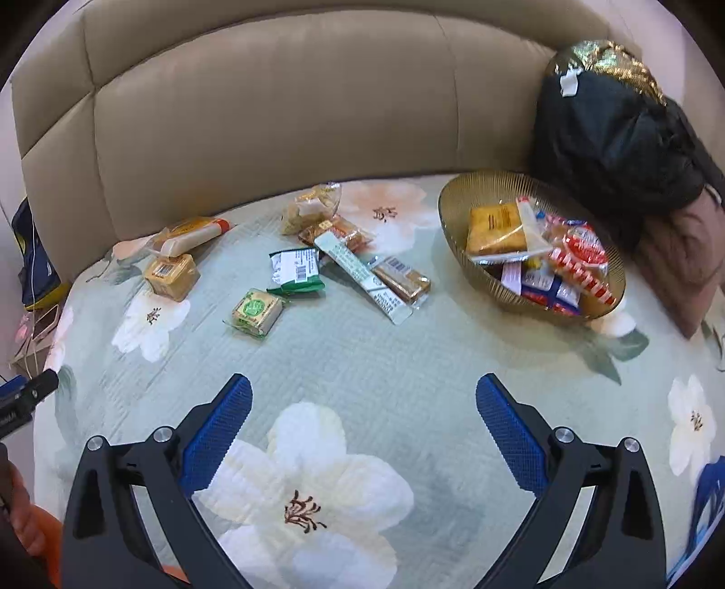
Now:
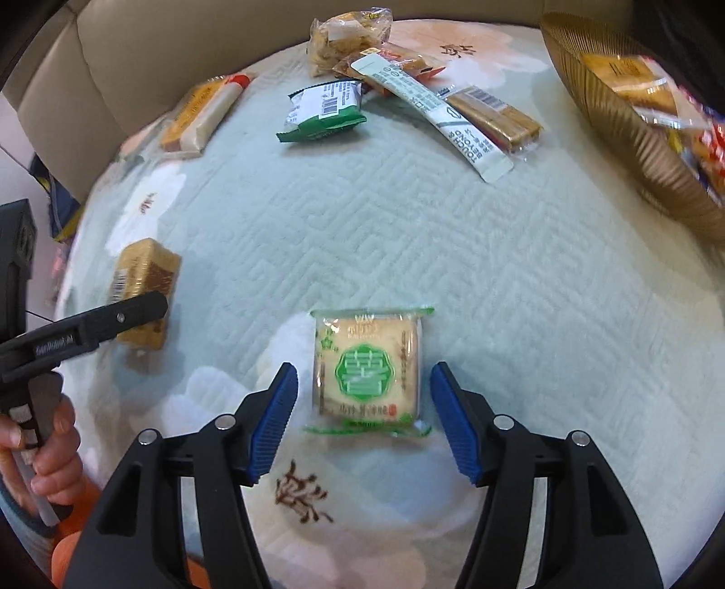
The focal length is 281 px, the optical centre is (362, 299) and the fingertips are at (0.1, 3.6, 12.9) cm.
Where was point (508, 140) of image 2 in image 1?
[409, 297]
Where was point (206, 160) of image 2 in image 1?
[206, 293]
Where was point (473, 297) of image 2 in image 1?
[388, 388]
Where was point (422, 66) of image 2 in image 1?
[360, 241]
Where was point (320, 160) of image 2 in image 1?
[295, 311]
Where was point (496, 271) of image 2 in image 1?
[400, 374]
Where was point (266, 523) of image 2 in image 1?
[279, 538]
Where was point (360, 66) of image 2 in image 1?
[319, 242]
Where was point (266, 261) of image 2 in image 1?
[268, 375]
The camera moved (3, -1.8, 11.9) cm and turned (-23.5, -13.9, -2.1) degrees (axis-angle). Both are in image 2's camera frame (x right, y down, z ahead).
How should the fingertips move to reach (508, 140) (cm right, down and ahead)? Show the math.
In image 1: (409, 297)
Lens distortion: too large to triangulate
Depth by eye ≈ 13.5 cm
Right of the camera ≈ 8.9 cm
Down from the camera ≈ -9.7 cm
From the fingertips = (right, down, depth) − fingertips = (8.9, -9.7, 13.5) − (0.1, 3.6, 12.9) = (8.8, -13.3, 0.6) cm
Between the fingers? no
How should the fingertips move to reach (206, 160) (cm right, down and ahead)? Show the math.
In image 1: (206, 293)
Lens distortion: too large to triangulate
Depth by eye ≈ 21.8 cm
Right of the camera ≈ -15.3 cm
Down from the camera ≈ -13.6 cm
From the fingertips = (right, down, depth) − fingertips = (-15.3, -13.6, 21.8) − (0.1, 3.6, 12.9) = (-15.4, -17.2, 8.9) cm
Between the fingers? no
